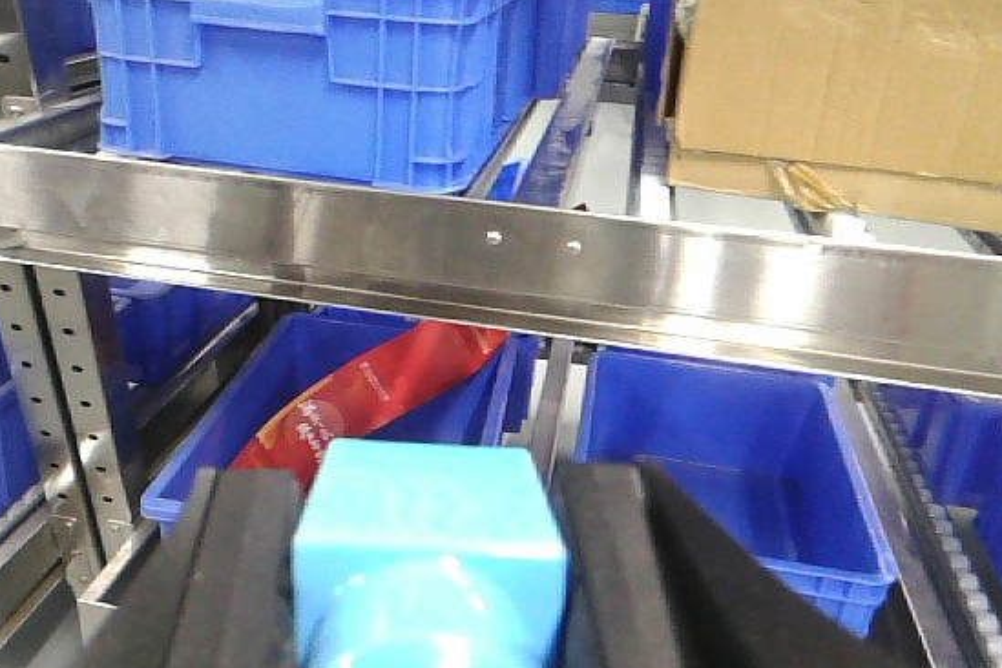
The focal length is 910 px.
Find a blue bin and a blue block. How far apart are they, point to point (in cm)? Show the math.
Blue bin: pixel (754, 440), depth ≈ 147.2 cm
Blue block: pixel (429, 550), depth ≈ 9.6 cm
Offset in the image plane ≈ 58.0 cm
Depth offset = 147.2 - 9.6 = 137.6 cm
Straight-line distance = √(offset in the image plane² + depth offset²) = √(58.0² + 137.6²) = 149.3 cm
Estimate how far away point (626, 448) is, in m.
1.406
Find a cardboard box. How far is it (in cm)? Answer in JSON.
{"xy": [847, 62], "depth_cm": 69.8}
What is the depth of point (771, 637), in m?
0.078
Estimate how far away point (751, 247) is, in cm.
61.3
